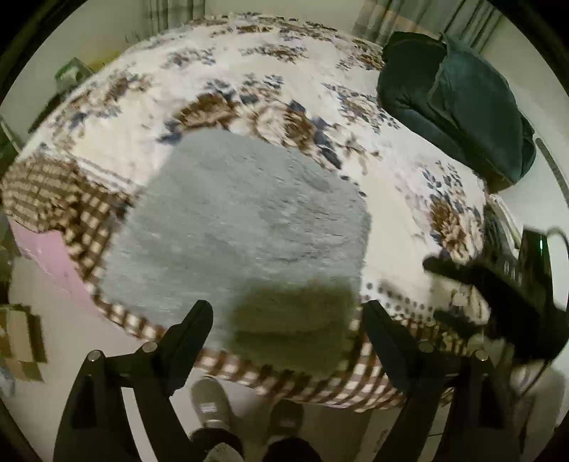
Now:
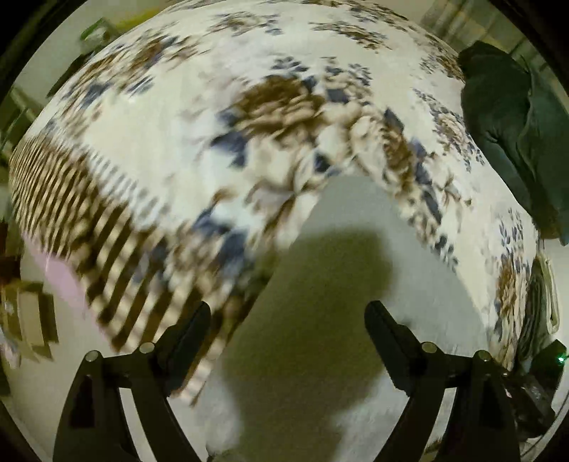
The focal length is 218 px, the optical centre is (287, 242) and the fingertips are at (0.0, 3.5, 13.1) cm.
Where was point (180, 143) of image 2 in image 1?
[138, 144]
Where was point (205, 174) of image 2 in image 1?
[155, 159]
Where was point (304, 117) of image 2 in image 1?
[222, 116]
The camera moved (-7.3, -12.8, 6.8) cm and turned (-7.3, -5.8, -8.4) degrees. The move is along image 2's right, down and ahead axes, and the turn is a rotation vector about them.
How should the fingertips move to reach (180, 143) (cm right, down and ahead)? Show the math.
Same point in image 1: (138, 144)
Lens distortion: too large to triangulate
Depth by eye ≈ 21.9 cm
Right of the camera ≈ -13.0 cm
Down from the camera ≈ -12.0 cm
From the fingertips = (right, down, depth) − fingertips = (-13.0, -12.0, 21.9) − (0.0, 3.5, 13.1) = (-13.0, -15.5, 8.8) cm
If I closed now, would that point be between the fingertips? no
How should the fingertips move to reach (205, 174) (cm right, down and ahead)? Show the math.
Same point in image 1: (155, 159)
Lens distortion: too large to triangulate
Depth by eye ≈ 21.7 cm
Right of the camera ≈ -9.0 cm
Down from the camera ≈ -7.5 cm
From the fingertips = (right, down, depth) − fingertips = (-9.0, -7.5, 21.7) − (0.0, 3.5, 13.1) = (-9.0, -11.0, 8.6) cm
If I closed now, would that point be between the fingertips? no
